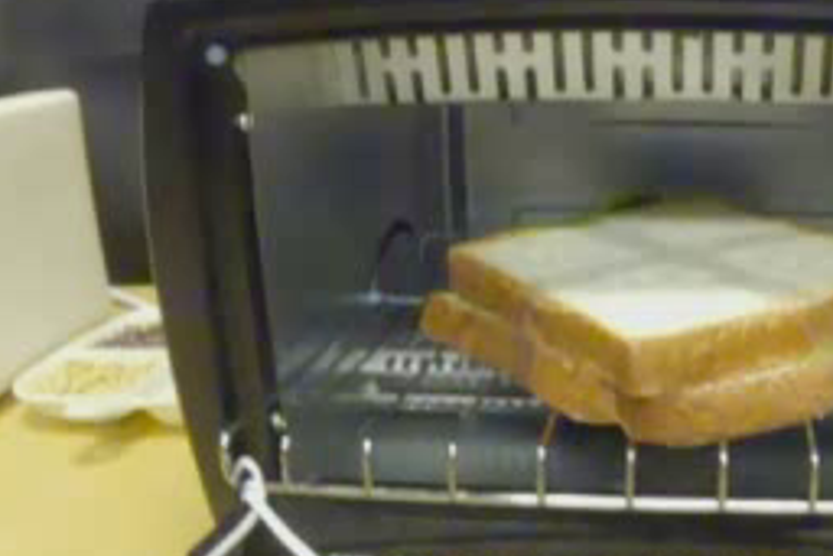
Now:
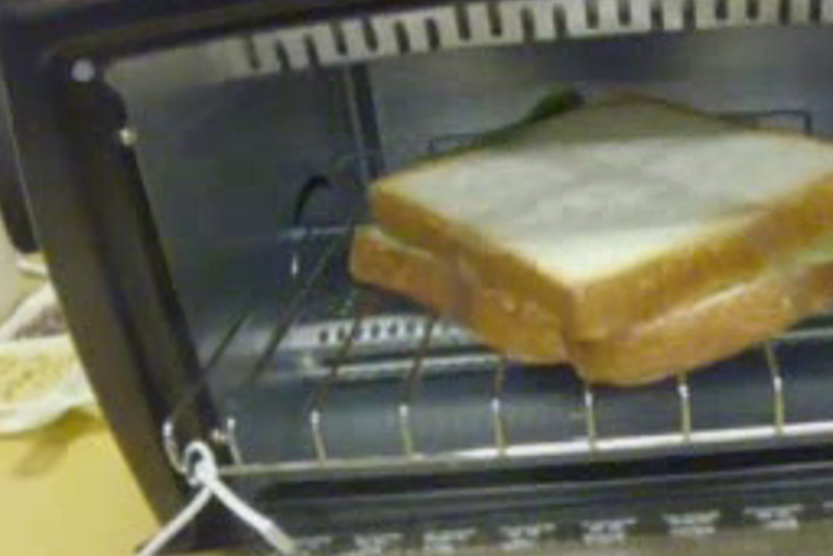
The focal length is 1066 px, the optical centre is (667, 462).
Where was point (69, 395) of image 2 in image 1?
[143, 395]
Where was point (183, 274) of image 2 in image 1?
[274, 285]
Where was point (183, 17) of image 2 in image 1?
[310, 15]
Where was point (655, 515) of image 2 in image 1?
out of view
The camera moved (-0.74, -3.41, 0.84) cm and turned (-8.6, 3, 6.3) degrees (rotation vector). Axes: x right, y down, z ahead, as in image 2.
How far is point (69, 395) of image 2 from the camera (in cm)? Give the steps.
Same point in image 1: (143, 395)
Lens distortion: too large to triangulate
Estimated depth ≈ 39.8 cm
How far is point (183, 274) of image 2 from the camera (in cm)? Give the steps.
Same point in image 1: (274, 285)
Lens distortion: too large to triangulate
Estimated depth ≈ 24.7 cm
